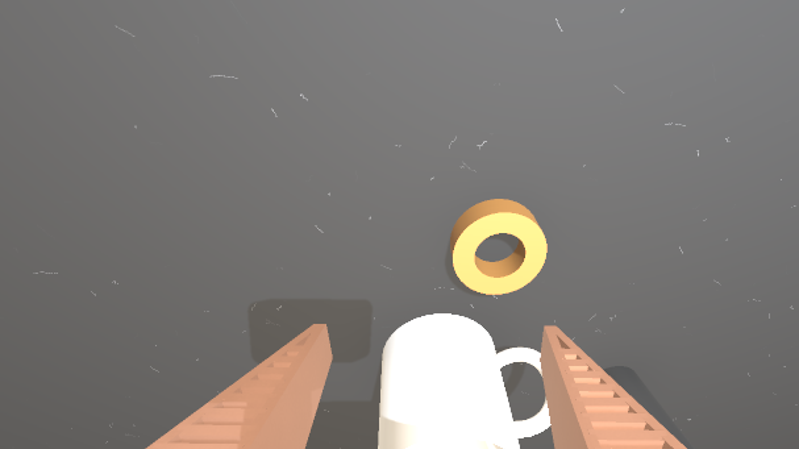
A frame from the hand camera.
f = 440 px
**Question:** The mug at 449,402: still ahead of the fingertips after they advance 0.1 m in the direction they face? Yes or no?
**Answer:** no

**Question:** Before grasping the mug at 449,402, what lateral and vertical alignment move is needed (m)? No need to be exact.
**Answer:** 0.00 to the right, 0.08 down

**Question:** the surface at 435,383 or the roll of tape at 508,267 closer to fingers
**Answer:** surface at 435,383

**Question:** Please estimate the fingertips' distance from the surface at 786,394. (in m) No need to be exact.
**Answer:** 0.41

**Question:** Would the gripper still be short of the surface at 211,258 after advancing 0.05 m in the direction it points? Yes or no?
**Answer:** yes

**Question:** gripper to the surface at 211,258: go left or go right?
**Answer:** left

